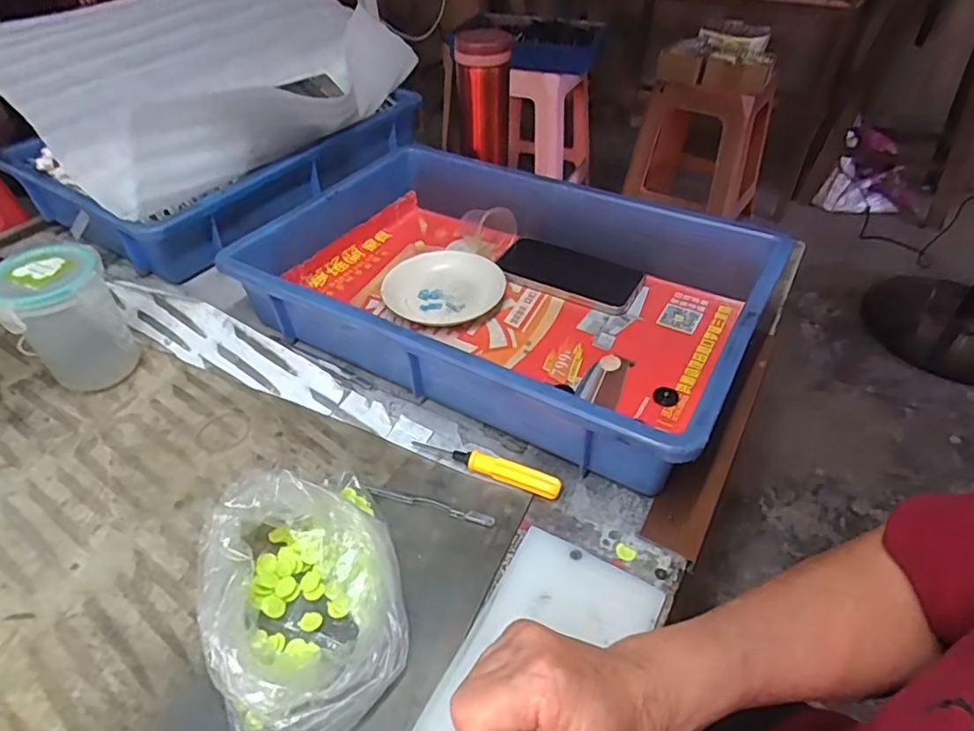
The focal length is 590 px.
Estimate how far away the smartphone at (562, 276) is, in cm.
62.1
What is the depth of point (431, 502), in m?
0.41
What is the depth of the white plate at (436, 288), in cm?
60.3
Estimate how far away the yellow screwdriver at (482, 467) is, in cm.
43.6
